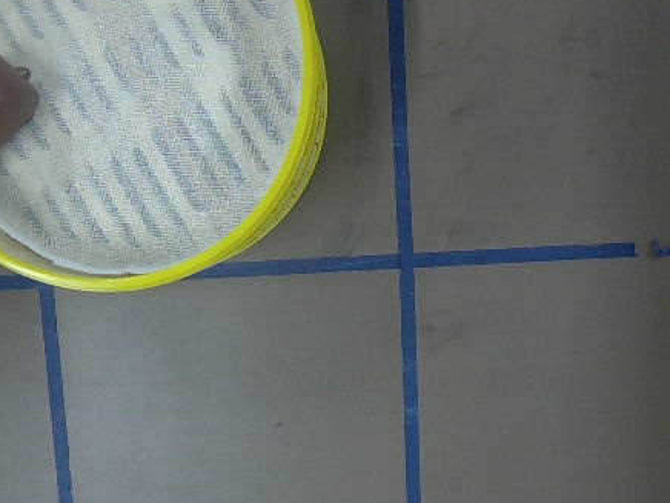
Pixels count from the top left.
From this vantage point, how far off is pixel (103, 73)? Approx. 38.9 cm.
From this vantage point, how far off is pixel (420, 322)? Approx. 48.1 cm.
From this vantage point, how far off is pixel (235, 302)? Approx. 48.3 cm.
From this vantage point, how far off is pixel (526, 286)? Approx. 47.8 cm.
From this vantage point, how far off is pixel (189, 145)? Approx. 39.0 cm.
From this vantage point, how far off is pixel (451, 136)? Approx. 47.2 cm.
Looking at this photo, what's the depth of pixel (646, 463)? Approx. 48.5 cm.
